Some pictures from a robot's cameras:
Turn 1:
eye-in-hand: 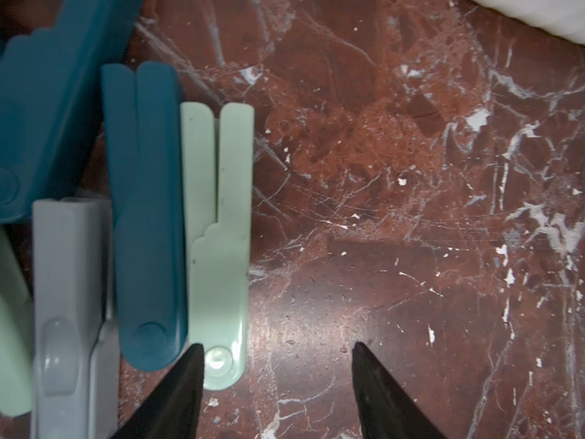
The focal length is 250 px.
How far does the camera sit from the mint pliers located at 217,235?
around 12.7 cm

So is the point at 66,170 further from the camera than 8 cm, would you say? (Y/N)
Y

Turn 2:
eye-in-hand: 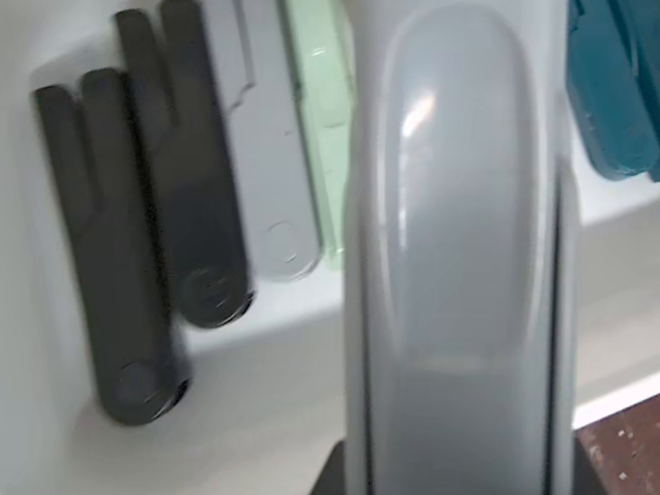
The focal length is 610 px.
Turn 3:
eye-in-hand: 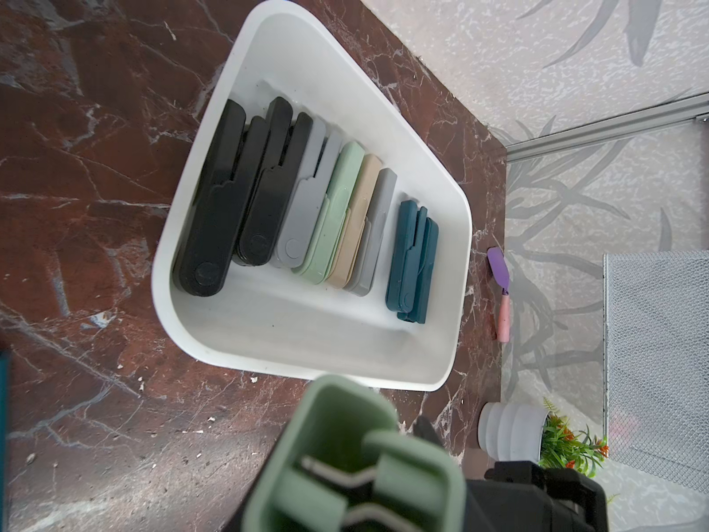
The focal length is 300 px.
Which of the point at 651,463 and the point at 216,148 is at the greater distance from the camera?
the point at 651,463

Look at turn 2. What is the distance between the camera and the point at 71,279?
around 30.1 cm

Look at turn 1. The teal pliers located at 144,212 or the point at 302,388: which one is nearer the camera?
the teal pliers located at 144,212

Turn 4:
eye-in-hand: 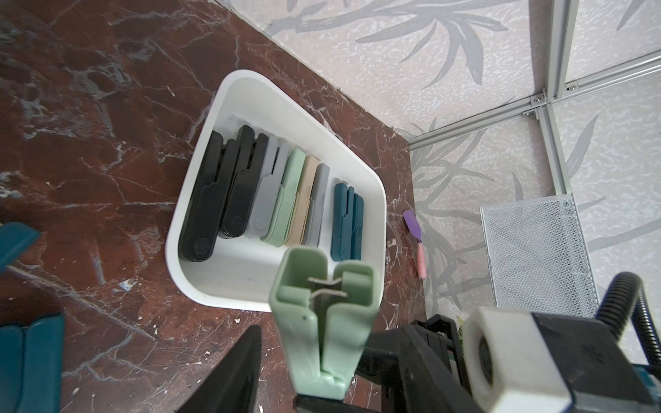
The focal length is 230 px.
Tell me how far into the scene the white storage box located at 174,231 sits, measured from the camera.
around 19.2 cm

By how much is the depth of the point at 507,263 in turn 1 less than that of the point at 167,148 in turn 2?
7.3 cm

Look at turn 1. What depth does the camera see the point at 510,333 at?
around 21.9 cm

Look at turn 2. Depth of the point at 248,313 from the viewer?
around 30.5 cm

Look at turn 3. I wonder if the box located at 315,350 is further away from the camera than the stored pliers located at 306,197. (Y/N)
Y

